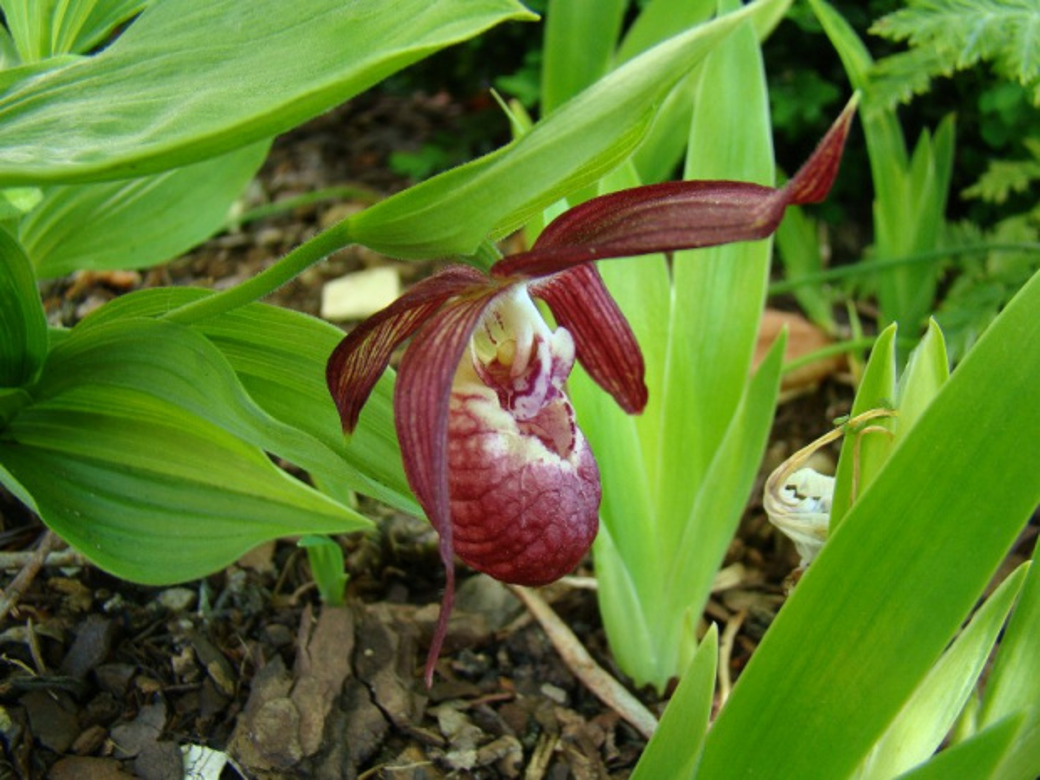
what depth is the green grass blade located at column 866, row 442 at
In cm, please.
24.5
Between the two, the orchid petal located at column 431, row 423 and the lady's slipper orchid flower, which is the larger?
lady's slipper orchid flower
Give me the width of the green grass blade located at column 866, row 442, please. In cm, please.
0.7
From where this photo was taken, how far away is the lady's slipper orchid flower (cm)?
25.2
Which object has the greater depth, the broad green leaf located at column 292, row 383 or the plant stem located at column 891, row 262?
plant stem
